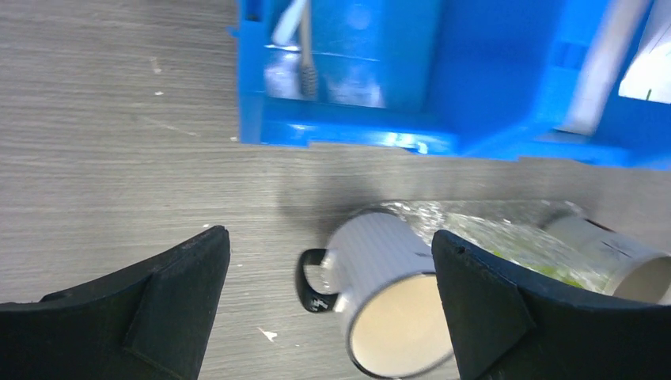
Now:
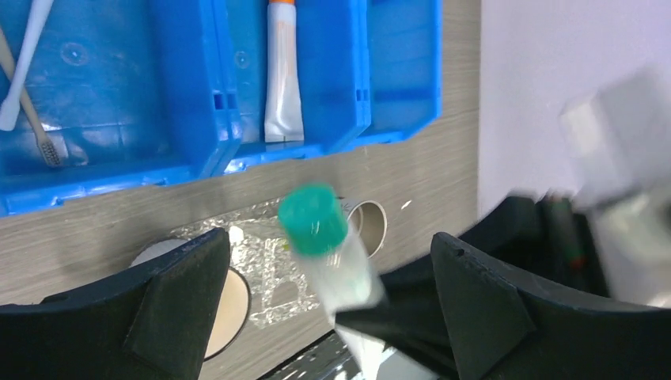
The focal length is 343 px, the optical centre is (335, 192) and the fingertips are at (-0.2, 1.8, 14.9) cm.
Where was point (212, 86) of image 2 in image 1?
[566, 32]
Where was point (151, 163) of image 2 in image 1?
[411, 120]
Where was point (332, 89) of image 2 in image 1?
out of view
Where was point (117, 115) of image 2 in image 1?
[383, 50]
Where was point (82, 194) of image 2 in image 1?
[333, 139]
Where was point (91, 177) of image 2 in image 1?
[345, 121]
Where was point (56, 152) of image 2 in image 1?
[315, 81]
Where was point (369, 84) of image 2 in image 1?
out of view
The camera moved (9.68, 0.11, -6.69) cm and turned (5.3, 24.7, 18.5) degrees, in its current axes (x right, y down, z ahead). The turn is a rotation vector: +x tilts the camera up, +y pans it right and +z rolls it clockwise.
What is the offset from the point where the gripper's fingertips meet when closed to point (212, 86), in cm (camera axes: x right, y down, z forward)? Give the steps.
In image 1: (566, 32)
Lens distortion: small
With the camera's turn undone = (566, 32) rotated by (-5.3, -24.7, -18.5) degrees = (344, 55)
Parallax in x = 344 - 212 = 132 px
Pixels from centre = 344 - 335 = 9 px
Depth = (focal length × move right - pixels from centre × move ahead) / parallax = (343 × 9.68 - 9 × (-6.69)) / 132 = (3320.24 - (-60.21)) / 132 = 3380.45 / 132 = 25.6 cm
Right of the camera = (x - centre x) × depth / focal length = (212 - 335) × 25.6 / 343 = -9.2 cm
Down from the camera = (y - centre y) × depth / focal length = (86 - 192) × 25.6 / 343 = -7.9 cm
From the fingertips = (right, down, depth) - fingertips = (-9.2, -7.9, 25.6) - (-0.2, 1.8, 14.9) = (-9.0, -9.7, 10.7) cm
If I closed now, would that point be between the fingertips? no
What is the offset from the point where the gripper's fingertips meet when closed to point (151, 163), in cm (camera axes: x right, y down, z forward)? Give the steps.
In image 1: (411, 120)
Lens distortion: small
With the camera's turn undone = (411, 120) rotated by (-5.3, -24.7, -18.5) degrees = (241, 156)
Parallax in x = 241 - 151 = 90 px
Pixels from centre = 241 - 335 = -94 px
Depth = (focal length × move right - pixels from centre × move ahead) / parallax = (343 × 9.68 - (-94) × (-6.69)) / 90 = (3320.24 - 628.86) / 90 = 2691.38 / 90 = 29.9 cm
Right of the camera ≈ -16.2 cm
Down from the camera ≈ -2.5 cm
From the fingertips = (right, down, depth) - fingertips = (-16.2, -2.5, 29.9) - (-0.2, 1.8, 14.9) = (-16.0, -4.3, 15.0) cm
If I closed now, would that point be between the fingertips? no
